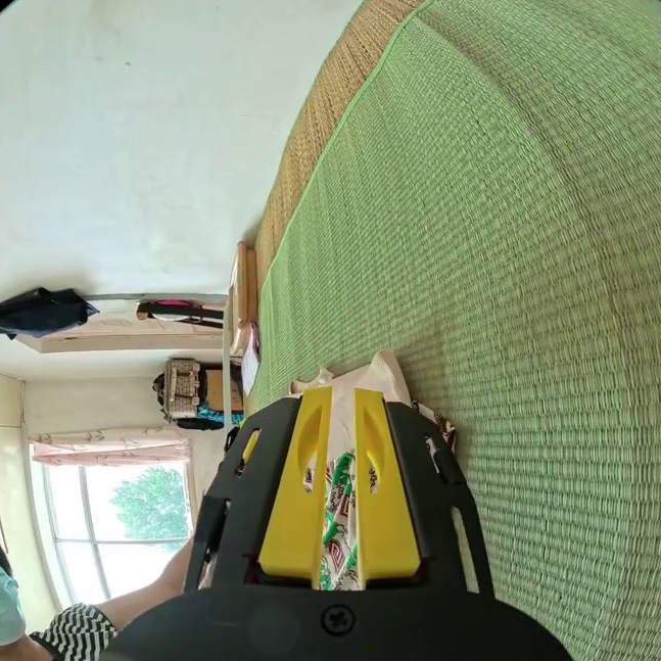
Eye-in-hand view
closest to lens, the surface at 538,249 or the surface at 507,618 - The surface at 507,618
measured depth of the surface at 465,228 - 18.0 centimeters
lens-to-surface at 185,450 distance - 270.0 centimeters
